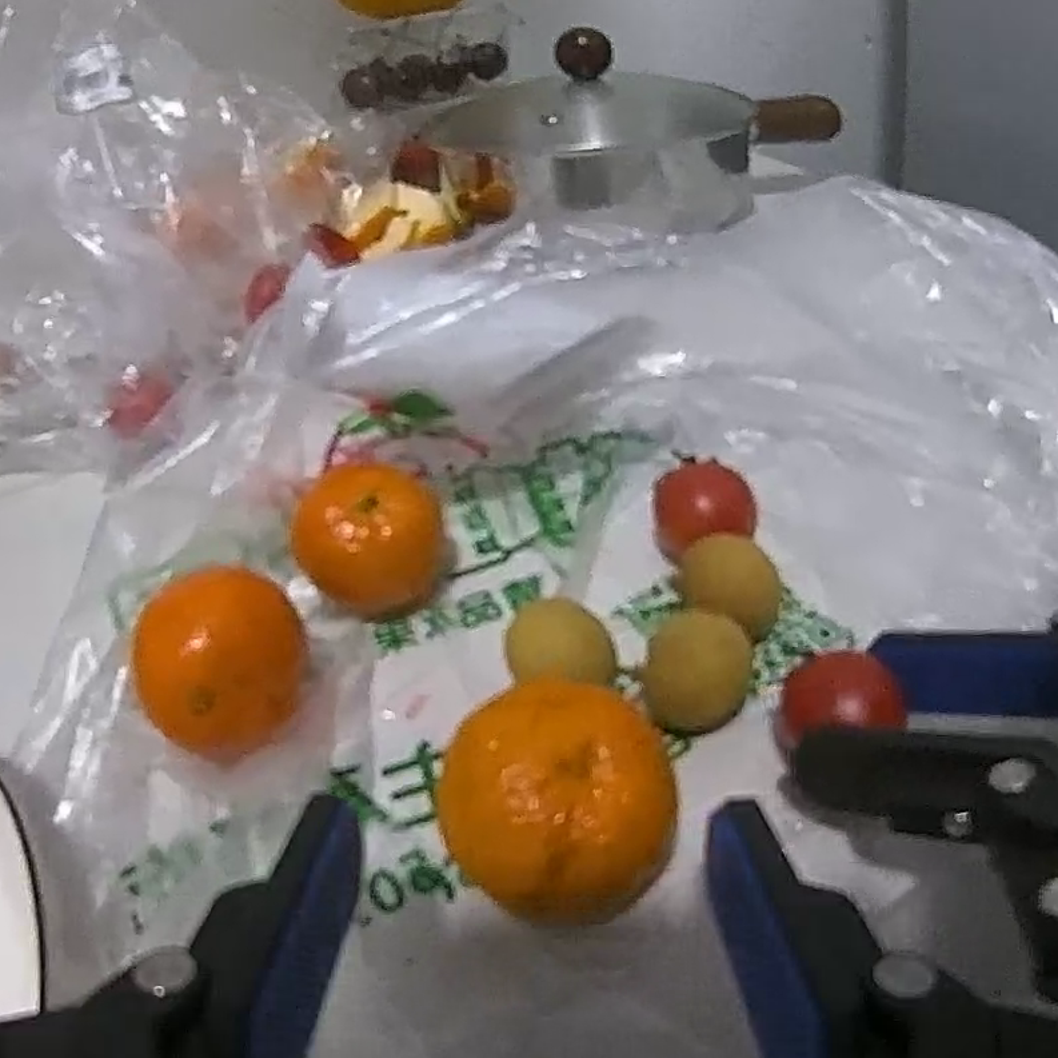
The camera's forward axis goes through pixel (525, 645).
Roughly where is the large mandarin relative to the camera, in cm? Use x right, y down, z forward for the axes and give x, y, z.
(0.5, 3.1, 13.5)

